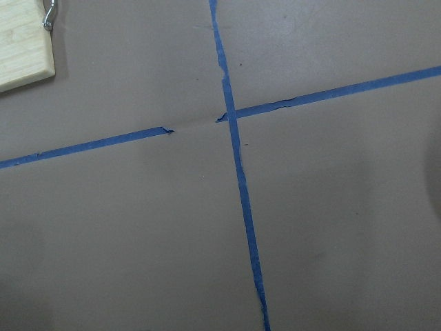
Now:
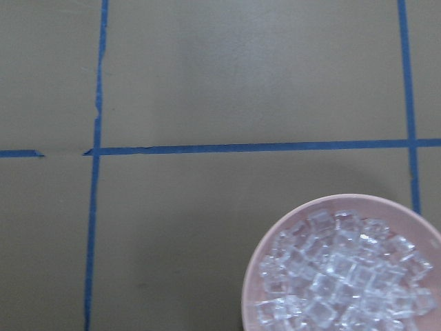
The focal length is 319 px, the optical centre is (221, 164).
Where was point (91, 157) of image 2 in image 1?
[226, 122]
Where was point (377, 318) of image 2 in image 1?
out of view
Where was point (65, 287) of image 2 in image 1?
[228, 271]
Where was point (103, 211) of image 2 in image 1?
[254, 179]
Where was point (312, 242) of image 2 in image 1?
out of view
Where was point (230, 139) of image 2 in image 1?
[390, 68]
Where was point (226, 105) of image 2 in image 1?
[376, 30]
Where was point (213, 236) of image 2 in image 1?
[395, 184]
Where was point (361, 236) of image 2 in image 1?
out of view
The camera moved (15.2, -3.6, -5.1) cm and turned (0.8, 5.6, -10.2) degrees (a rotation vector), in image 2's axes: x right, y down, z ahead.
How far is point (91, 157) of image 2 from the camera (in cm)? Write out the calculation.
Same point in image 1: (226, 122)
Lens distortion: small
With the camera's turn undone = (226, 122) rotated by (-0.8, -5.6, 10.2) degrees = (202, 125)
Parallax in x = 202 - 91 = 111 px
Pixels from centre = 202 - 221 = -19 px
Depth = (focal length × move right - pixels from centre × move ahead) / parallax = (319 × 15.2 - (-19) × (-5.1)) / 111 = (4848.8 - 96.9) / 111 = 4751.9 / 111 = 42.8 cm
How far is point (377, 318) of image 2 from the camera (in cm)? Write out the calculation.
Same point in image 1: out of view, so can't triangulate
Depth ≈ 32.1 cm
